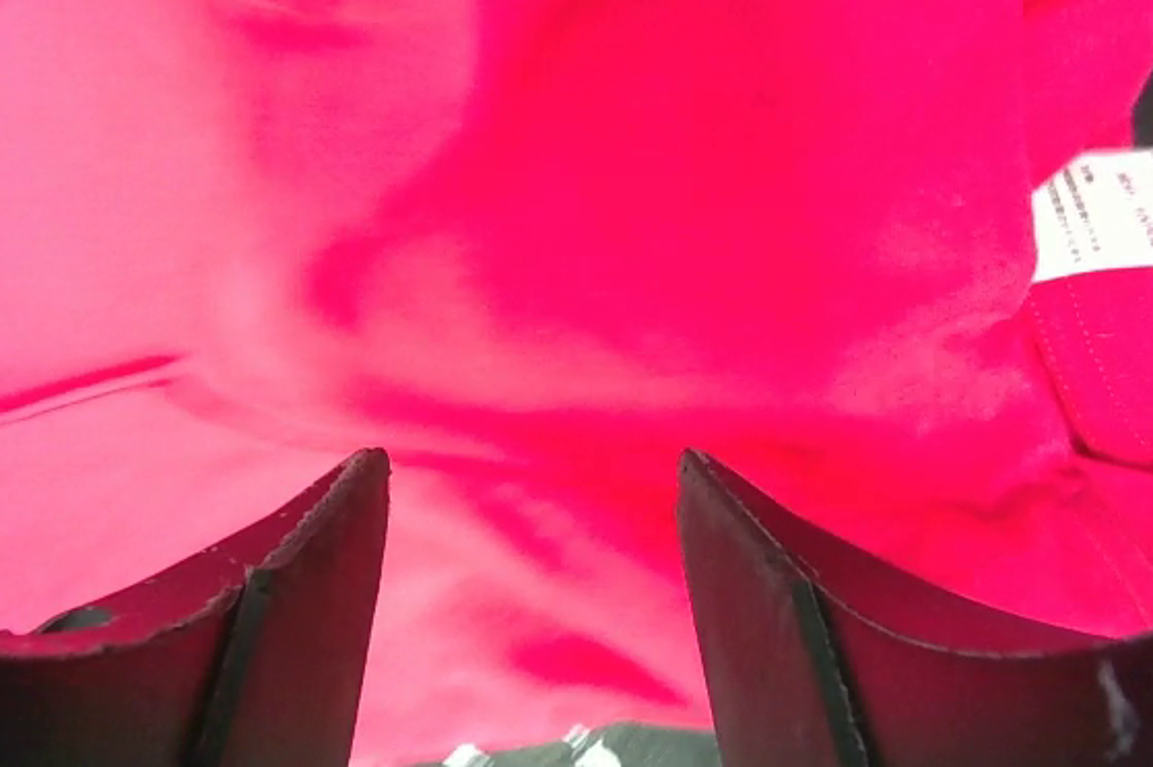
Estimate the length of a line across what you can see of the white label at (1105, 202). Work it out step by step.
True span ~ 2.5 cm
Endpoints: (1099, 152), (1113, 269)
Span in the image = sqrt((1113 - 1099)**2 + (269 - 152)**2) = 118 px
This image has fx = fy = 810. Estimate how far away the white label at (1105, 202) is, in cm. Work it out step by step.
Depth = focal length * true span / span in the image = 810 * 2.5 / 118 = 17.2 cm
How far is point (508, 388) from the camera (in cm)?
19.9
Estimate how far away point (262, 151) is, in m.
0.198
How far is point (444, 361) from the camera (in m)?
0.201
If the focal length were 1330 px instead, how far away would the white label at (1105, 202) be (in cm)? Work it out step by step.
Depth = focal length * true span / span in the image = 1330 * 2.5 / 118 = 28.2 cm
